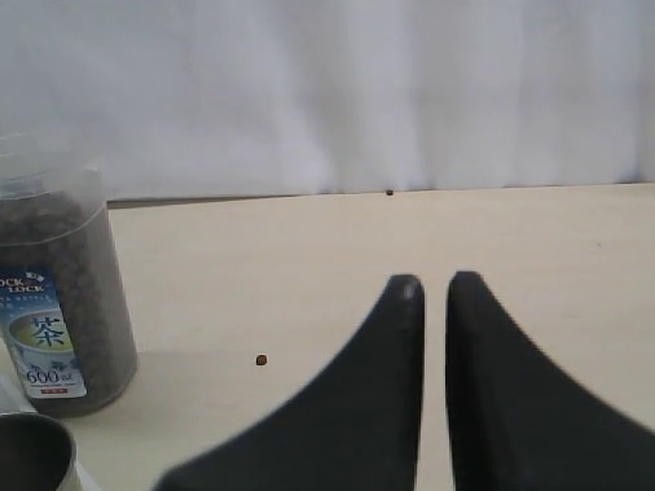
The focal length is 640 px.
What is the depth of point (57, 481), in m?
0.31
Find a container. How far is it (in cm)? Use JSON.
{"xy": [57, 292], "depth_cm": 37.5}
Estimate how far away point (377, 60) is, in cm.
65.0
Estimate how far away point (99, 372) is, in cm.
40.8
